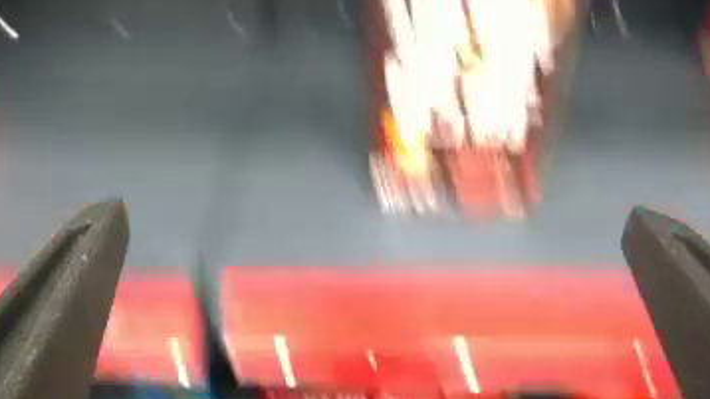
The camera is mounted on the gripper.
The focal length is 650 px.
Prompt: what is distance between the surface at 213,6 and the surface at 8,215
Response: around 24.0 cm

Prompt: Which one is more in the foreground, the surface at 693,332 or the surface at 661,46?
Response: the surface at 693,332

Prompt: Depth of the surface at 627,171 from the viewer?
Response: around 33.3 cm

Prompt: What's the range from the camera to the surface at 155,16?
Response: around 46.8 cm

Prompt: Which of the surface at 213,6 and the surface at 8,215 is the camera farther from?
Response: the surface at 213,6

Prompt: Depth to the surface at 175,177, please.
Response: around 32.6 cm

